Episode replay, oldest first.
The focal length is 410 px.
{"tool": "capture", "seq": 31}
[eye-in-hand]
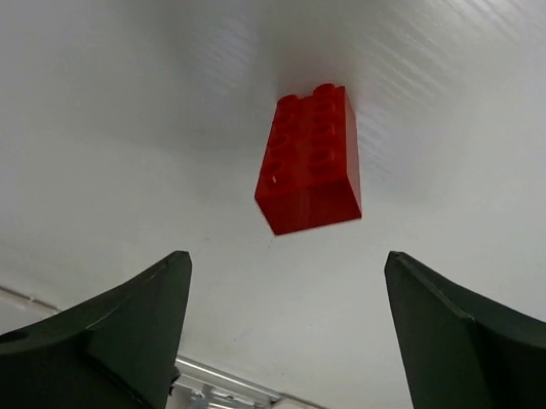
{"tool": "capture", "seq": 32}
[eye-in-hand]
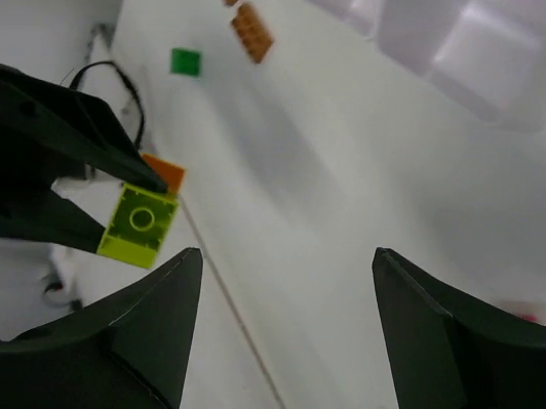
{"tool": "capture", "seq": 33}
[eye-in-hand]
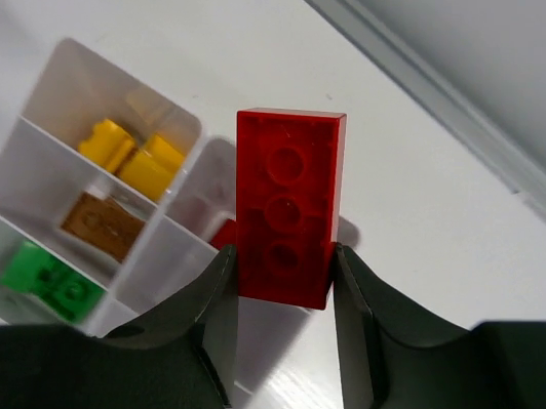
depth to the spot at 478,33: 35.6 centimetres
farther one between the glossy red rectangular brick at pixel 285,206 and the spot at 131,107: the spot at 131,107
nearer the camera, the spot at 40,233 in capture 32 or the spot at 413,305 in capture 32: the spot at 413,305 in capture 32
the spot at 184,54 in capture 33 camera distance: 37.1 centimetres
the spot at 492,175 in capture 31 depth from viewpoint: 18.7 centimetres
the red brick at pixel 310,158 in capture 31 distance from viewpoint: 13.2 centimetres
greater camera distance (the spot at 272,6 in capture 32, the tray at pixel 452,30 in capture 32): the spot at 272,6 in capture 32
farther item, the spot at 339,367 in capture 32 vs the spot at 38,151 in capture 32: the spot at 339,367 in capture 32
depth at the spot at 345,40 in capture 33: 39.1 centimetres
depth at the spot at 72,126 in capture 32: 24.6 centimetres
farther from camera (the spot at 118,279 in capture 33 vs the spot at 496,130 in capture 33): the spot at 496,130 in capture 33
